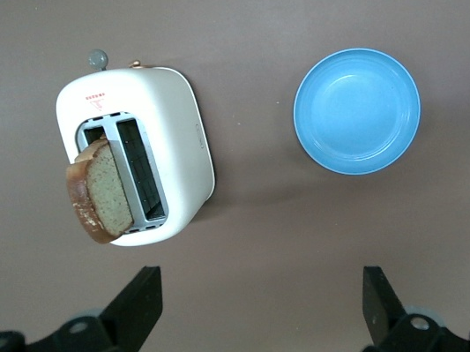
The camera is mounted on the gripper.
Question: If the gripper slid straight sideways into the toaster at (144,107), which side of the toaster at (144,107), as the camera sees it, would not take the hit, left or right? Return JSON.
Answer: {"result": "left"}

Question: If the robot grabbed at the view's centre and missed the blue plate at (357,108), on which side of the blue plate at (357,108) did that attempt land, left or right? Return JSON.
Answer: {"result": "left"}

